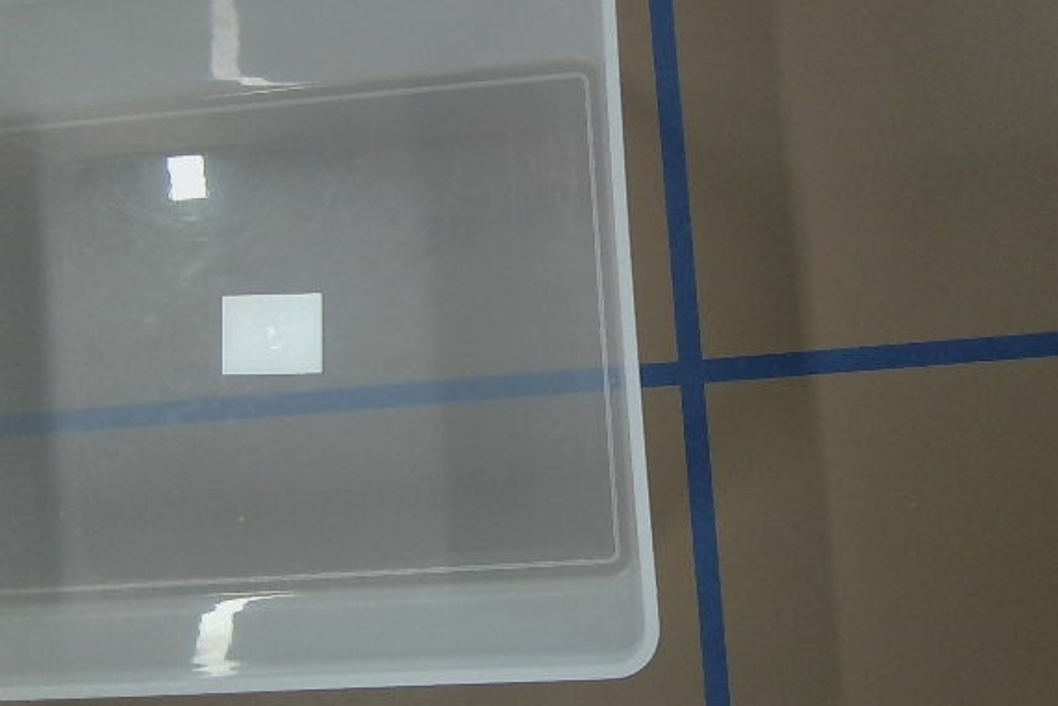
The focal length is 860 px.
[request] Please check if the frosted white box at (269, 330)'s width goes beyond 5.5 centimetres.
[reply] No
